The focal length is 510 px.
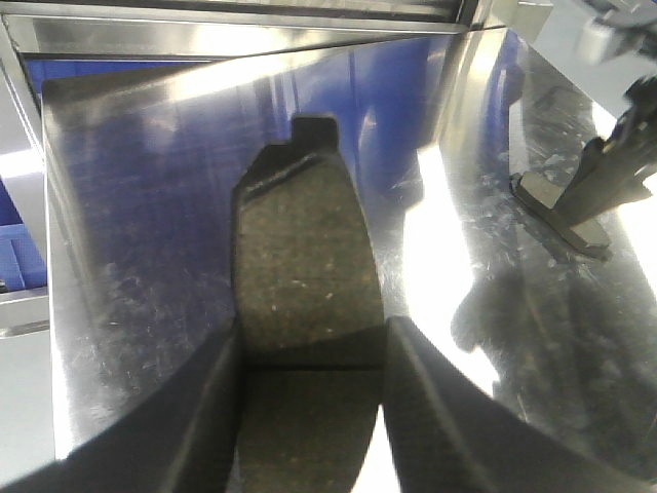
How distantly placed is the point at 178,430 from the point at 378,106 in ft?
1.771

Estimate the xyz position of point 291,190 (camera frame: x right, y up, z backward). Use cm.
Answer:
(-0.6, 0.7, -11.3)

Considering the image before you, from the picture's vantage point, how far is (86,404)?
326mm

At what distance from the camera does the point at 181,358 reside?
1.158 ft

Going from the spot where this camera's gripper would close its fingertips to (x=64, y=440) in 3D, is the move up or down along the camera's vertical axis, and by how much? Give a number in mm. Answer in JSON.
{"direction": "down", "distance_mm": 102}

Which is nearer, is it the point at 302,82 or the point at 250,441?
the point at 250,441

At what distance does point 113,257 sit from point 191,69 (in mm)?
276

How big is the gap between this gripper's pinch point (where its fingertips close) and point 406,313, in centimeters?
28.5

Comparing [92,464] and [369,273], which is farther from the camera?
[369,273]

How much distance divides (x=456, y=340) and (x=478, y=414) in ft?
1.058

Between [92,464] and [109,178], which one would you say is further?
[109,178]

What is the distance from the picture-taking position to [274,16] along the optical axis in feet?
2.068

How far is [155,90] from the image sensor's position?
1.815 ft

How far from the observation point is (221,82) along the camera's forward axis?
0.576 m

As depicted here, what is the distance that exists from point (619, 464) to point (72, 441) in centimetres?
35.0

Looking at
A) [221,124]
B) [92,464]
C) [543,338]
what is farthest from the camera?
[221,124]

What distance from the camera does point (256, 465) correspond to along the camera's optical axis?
0.388 feet

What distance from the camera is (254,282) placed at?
113mm

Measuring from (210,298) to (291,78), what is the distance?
31.4 centimetres

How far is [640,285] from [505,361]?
0.159 metres

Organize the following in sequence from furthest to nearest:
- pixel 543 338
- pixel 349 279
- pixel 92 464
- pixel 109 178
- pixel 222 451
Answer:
pixel 109 178 > pixel 543 338 > pixel 349 279 > pixel 222 451 > pixel 92 464

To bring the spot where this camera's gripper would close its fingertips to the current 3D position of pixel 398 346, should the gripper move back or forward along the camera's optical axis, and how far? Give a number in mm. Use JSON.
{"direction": "back", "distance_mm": 18}

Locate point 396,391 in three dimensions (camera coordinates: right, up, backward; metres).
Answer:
(0.017, -0.035, -0.105)

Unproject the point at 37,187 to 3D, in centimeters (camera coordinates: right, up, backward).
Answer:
(-34.6, 4.4, -63.6)

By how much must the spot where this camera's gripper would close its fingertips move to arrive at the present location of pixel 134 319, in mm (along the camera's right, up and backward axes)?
(-131, -40, -248)

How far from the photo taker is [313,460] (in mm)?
120

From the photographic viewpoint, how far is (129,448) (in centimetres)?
6.7
